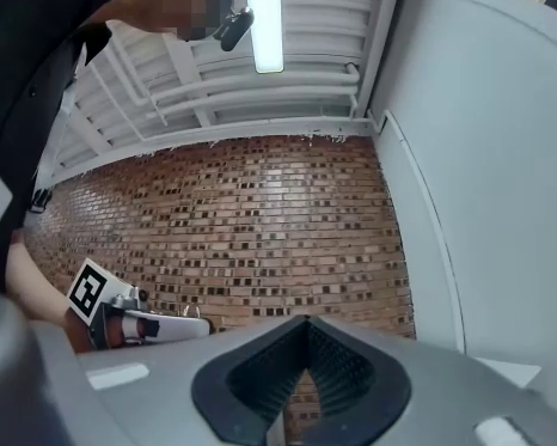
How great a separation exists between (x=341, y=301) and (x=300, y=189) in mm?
827

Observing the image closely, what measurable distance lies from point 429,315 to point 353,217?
2.588 feet

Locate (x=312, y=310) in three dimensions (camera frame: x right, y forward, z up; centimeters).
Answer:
(18.9, 98.6, -51.4)

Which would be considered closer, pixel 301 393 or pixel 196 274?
pixel 301 393

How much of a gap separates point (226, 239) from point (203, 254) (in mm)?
186

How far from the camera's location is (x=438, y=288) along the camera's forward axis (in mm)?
681

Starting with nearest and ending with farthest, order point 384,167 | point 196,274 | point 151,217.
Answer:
point 196,274, point 384,167, point 151,217

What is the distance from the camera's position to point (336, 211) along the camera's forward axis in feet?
4.008

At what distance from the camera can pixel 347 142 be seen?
1482mm

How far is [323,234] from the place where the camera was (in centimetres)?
116.4

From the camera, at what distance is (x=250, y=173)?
1.442 meters

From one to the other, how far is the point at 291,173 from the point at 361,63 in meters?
1.194

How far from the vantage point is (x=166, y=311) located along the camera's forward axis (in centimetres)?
108.9

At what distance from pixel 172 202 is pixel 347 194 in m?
1.388

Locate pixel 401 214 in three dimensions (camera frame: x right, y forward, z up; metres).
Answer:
(0.837, 1.073, 0.064)

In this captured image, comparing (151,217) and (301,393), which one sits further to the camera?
(151,217)

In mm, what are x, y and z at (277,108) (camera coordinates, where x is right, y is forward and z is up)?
(-39, 1786, 1229)

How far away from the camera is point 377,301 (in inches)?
37.16

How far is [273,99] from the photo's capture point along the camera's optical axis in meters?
1.703

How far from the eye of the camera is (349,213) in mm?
1202

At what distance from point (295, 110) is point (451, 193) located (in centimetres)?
172.4

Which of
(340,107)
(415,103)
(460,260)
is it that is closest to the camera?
(460,260)

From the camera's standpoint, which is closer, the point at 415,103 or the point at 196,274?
the point at 415,103
